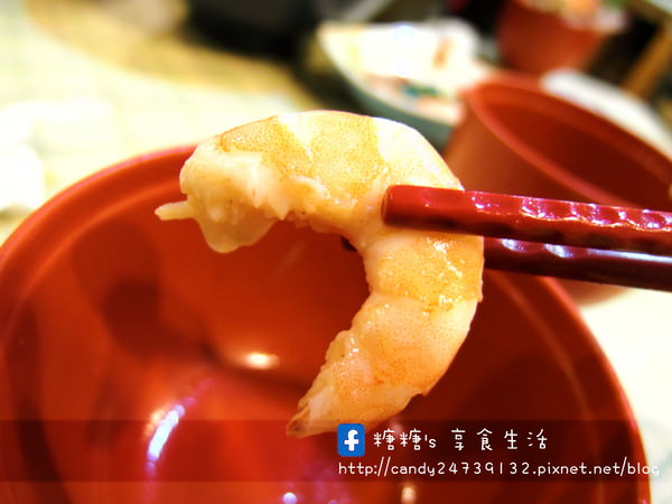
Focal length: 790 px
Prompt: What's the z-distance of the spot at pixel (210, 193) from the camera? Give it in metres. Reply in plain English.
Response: Looks like 0.112 m.

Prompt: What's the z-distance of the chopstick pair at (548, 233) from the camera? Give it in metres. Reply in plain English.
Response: Looks like 0.116 m.

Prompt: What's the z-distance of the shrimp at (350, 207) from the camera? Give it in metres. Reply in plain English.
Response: Looks like 0.115 m.

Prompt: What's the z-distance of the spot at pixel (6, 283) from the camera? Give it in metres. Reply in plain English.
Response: Looks like 0.120 m.

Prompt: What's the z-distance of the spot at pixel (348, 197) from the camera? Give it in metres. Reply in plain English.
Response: Looks like 0.115 m.

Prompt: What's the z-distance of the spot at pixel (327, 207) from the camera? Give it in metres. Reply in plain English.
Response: Looks like 0.114 m.

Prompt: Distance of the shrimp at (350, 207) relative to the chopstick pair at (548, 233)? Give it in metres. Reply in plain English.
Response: About 0.029 m apart.

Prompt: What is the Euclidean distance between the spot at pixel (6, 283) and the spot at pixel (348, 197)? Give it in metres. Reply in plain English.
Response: Approximately 0.054 m.

